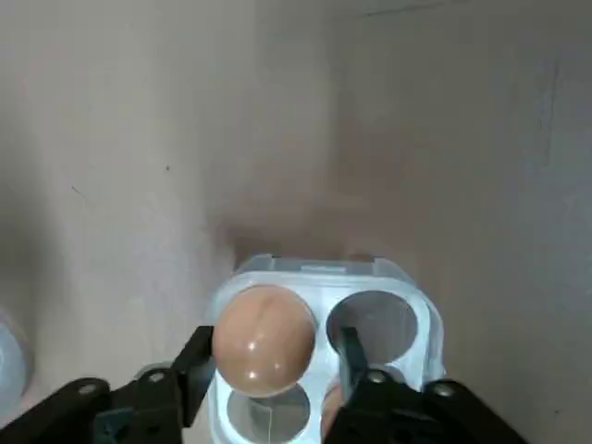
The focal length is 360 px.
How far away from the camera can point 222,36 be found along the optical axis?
0.538 ft

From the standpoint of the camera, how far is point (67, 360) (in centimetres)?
21.1

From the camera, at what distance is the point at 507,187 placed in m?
0.173

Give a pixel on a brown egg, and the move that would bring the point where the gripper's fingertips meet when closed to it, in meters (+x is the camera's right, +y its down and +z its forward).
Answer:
(263,334), offset (-0.004, -0.012, -0.025)

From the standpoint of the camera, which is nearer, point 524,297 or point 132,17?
point 132,17

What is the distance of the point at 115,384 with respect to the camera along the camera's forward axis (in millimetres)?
213

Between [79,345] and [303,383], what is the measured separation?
0.453 ft

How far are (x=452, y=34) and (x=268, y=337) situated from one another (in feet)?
0.498

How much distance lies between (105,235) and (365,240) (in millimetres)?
137

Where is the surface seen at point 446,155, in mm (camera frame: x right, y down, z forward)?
(71, -34, 171)

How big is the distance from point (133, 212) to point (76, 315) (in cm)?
7.3

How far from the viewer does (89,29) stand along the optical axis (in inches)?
6.55

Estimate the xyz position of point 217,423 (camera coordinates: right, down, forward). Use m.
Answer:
(-0.040, 0.098, 0.178)

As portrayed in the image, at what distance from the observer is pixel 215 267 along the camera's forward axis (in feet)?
0.626

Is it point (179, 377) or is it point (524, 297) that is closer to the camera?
point (179, 377)

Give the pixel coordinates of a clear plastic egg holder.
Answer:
(407, 325)

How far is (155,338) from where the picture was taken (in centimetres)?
20.4

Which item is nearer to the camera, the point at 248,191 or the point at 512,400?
the point at 248,191

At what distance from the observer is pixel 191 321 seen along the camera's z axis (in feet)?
0.655
